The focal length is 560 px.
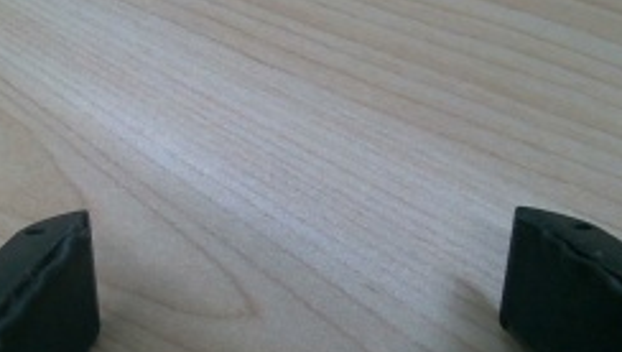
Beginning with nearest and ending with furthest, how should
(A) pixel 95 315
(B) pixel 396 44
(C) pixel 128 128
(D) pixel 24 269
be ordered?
(D) pixel 24 269, (A) pixel 95 315, (C) pixel 128 128, (B) pixel 396 44

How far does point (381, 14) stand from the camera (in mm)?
150

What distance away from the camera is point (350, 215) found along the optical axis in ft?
0.383

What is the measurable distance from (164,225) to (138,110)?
3.1cm

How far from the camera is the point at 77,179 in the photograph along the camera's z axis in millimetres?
115

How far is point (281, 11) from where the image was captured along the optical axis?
0.147 metres

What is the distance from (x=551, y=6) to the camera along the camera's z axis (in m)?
0.156

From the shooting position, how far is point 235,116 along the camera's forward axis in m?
0.128

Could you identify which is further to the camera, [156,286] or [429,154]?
[429,154]

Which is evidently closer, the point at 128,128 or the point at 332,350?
the point at 332,350

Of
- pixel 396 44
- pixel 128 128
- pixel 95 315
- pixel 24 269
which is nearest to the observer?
pixel 24 269

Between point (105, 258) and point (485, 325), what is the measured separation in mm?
74

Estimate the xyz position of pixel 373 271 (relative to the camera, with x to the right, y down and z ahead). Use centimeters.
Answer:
(1.2, 1.9, 11.0)

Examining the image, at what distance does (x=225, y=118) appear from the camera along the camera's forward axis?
12.7cm

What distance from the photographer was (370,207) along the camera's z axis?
11.8cm

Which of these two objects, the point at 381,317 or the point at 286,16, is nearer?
the point at 381,317

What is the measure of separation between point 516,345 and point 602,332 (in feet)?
0.122

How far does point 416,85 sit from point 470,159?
2.3 cm

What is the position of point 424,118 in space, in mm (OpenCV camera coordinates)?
(26, -13, 132)

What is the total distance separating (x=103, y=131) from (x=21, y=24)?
0.043 metres

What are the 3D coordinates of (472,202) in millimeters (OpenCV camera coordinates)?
(34, 6, 121)

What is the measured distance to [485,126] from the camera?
0.436 feet
